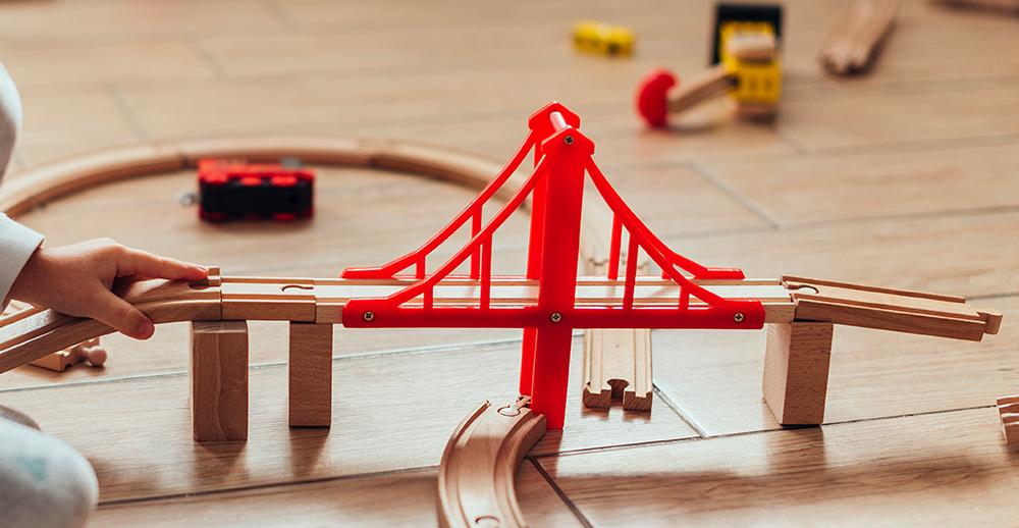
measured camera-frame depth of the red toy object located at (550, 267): 107.3 centimeters
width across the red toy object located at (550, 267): 22.5 centimeters
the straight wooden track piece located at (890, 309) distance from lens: 111.7 centimeters
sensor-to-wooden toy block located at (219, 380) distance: 107.2 centimeters
